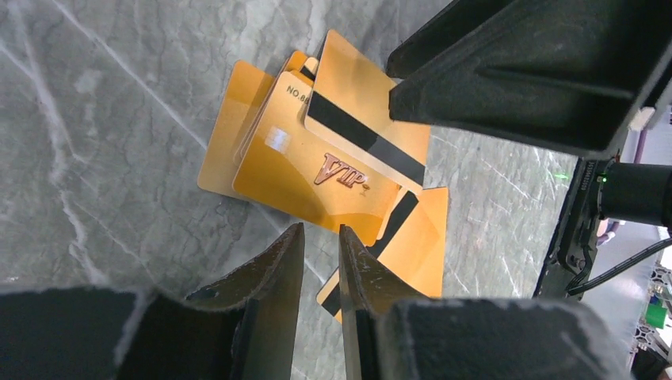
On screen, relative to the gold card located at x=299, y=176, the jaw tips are lower.
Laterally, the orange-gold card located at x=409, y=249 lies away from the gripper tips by 5.2 centimetres to the right.
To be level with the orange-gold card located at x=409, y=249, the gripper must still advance 2.7 centimetres.
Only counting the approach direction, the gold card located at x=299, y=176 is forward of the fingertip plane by 2.0 centimetres.
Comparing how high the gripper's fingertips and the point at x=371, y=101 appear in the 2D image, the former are lower.
